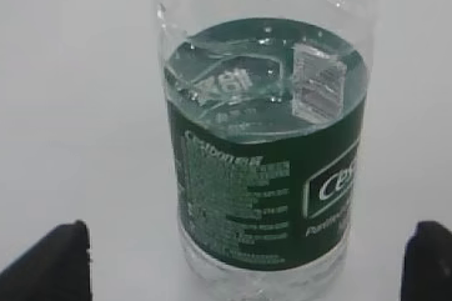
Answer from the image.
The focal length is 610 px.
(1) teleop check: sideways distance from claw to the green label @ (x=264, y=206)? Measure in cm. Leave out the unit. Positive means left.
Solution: -0.7
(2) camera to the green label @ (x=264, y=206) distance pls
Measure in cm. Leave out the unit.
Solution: 16.7
